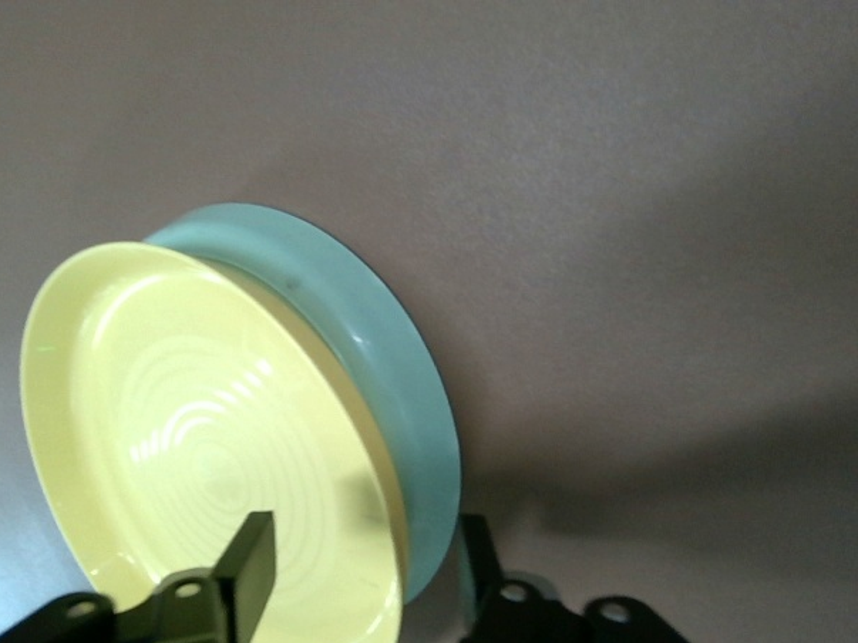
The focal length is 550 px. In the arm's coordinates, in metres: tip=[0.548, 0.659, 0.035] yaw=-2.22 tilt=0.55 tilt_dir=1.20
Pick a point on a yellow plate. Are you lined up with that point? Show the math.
Yellow plate: at (185, 404)
Spot straight below the gripper: (404, 511)
Offset right in the image ≈ -0.098 m
Offset up in the image ≈ 0.021 m
Image right, in the arm's axes = (cos(yaw), sin(yaw)) = (cos(-2.22), sin(-2.22)) = (-0.605, -0.797)
Image up, in the arm's axes = (-sin(yaw), cos(yaw)) = (0.797, -0.605)
Move = offset right × image right + offset up × image up = -0.098 × (-0.605, -0.797) + 0.021 × (0.797, -0.605) = (0.076, 0.065) m
Goal = tip + move = (0.548, 0.659) + (0.076, 0.065) = (0.624, 0.724) m
Distance to move = √(0.076² + 0.065²) = 0.100 m
Lined up (within 0.02 m)? 0.100 ≥ 0.02, so no
